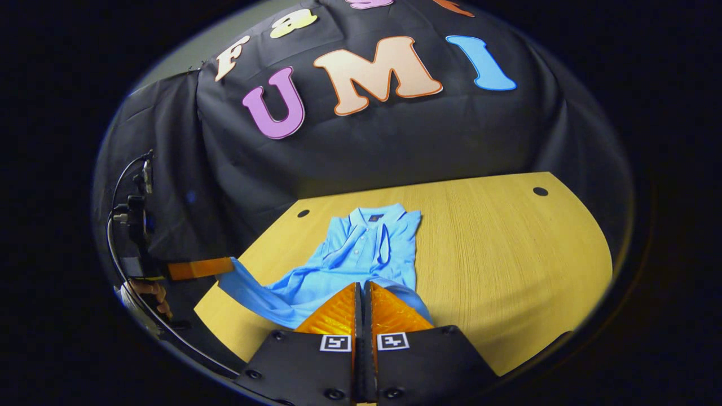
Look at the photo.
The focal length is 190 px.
Estimate the camera's range to point [292, 274]. I need it in inches. Tell me briefly.
I'd say 14.1 in.
How far from the camera would you say point [279, 93] is? I need it in inches. Tell me briefly.
Somewhere near 18.6 in.
camera to point [485, 206] distance pls
I need it in inches. Tell me briefly.
About 14.7 in from the camera.
Measure the straight-line distance from point [279, 93] to point [454, 288]. I need it in inches. Tell me briefly.
Roughly 31.2 in.
Estimate how far from the lens point [326, 243] is. I need it in inches. Tell me briefly.
I'd say 17.1 in.
Is point [465, 221] out past 30 in from the camera? (Y/N)
N
Tell me the distance between the camera and point [454, 288]. I need it in inches. Tell me briefly.
Approximately 9.4 in.
Give me the depth of point [288, 223]. I need it in inches. Tell me briefly.
I'd estimate 24.7 in.
